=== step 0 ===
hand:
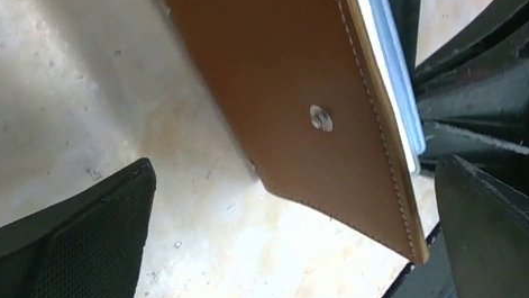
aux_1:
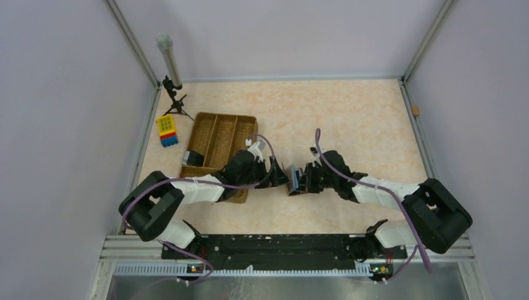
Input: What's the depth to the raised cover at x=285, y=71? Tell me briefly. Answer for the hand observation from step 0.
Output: Looks like 14.1 cm.
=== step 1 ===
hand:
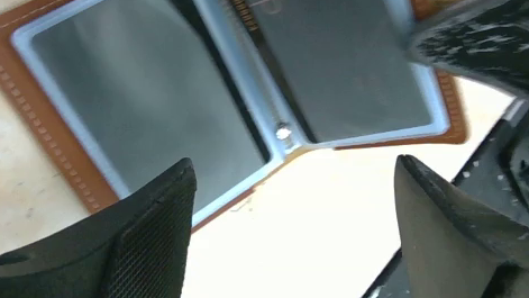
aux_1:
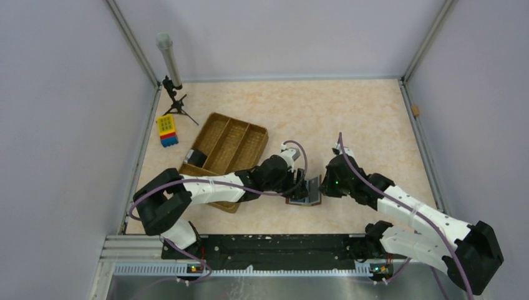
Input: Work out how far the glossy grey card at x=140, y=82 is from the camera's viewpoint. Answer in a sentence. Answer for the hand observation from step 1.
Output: Its depth is about 17.1 cm.
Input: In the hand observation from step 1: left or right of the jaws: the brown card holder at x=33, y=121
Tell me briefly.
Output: Left, no doubt.
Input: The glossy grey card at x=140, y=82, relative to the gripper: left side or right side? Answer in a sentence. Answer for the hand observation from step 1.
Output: For the glossy grey card at x=140, y=82, it's left.
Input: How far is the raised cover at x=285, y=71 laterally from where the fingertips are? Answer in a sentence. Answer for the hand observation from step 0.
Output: My estimate is 0.4 cm left.
